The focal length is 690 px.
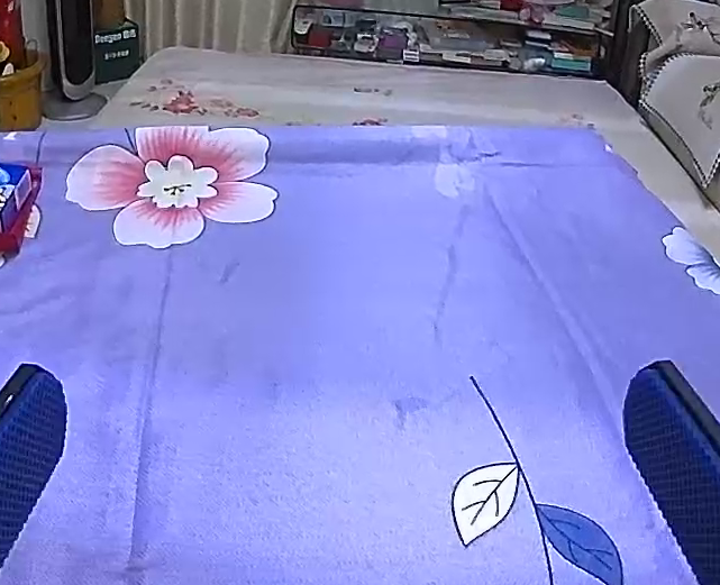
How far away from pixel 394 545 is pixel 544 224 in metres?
0.301

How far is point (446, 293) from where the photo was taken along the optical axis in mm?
433

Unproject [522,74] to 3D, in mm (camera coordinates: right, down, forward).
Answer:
(613, -796, 2436)

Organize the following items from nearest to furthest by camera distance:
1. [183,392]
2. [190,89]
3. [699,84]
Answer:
[183,392], [699,84], [190,89]

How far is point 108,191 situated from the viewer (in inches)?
19.55

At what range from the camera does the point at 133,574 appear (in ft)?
0.844

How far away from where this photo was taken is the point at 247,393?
13.78 inches

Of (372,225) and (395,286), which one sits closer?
(395,286)

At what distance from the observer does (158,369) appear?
14.07 inches

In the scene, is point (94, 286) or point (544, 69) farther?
point (544, 69)

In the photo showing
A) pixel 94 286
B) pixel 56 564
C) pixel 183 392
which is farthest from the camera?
pixel 94 286

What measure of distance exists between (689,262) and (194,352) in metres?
0.358

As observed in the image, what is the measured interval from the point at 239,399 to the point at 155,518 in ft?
0.274

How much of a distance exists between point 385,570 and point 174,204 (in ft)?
1.051

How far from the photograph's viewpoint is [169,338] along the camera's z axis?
379 millimetres

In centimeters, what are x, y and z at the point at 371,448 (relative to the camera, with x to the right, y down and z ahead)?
(0.6, 7.6, 32.9)

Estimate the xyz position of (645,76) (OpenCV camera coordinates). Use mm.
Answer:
(944, -678, 2054)

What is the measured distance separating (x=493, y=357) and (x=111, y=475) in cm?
21.4

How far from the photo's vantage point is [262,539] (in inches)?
11.06

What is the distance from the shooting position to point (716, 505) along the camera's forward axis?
0.263ft

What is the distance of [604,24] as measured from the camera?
247.4 centimetres

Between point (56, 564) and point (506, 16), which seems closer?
point (56, 564)

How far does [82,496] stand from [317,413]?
12.2cm
